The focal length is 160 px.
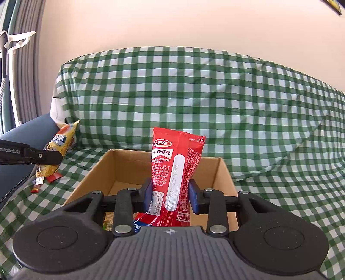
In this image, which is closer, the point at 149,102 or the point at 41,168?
the point at 41,168

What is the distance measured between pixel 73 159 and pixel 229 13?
956 mm

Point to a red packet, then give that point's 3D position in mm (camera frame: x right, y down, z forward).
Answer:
(175, 170), at (5, 23, 140)

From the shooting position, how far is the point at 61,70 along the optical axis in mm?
544

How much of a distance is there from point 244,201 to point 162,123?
0.527 metres

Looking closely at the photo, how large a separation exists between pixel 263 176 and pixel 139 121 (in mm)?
499

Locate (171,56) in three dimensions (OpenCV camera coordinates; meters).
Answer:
(0.003, -0.344, 0.562)

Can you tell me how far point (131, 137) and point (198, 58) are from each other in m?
0.401

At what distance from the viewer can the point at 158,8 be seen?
1.861 ft

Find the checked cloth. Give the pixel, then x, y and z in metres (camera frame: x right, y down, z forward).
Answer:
(215, 97), at (0.168, -0.176, 0.566)

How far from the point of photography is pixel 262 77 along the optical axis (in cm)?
55.0

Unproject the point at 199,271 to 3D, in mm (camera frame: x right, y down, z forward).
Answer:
(8, 38, 36)

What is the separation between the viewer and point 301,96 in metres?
0.538

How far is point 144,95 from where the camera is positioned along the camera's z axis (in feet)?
1.928

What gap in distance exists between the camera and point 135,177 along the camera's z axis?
1.361ft

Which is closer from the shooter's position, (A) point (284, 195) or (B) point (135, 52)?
(A) point (284, 195)

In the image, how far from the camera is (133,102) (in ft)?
1.922

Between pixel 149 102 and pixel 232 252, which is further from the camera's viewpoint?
pixel 149 102

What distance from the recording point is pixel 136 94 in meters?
0.587
